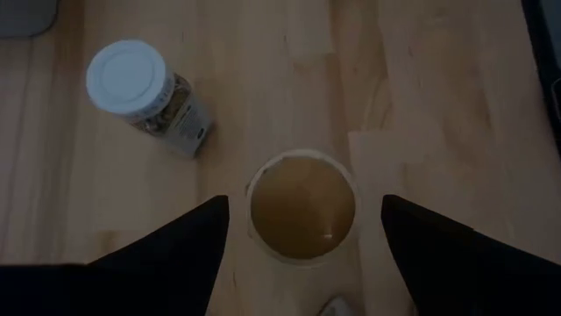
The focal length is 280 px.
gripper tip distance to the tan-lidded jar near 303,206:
1.2 inches.
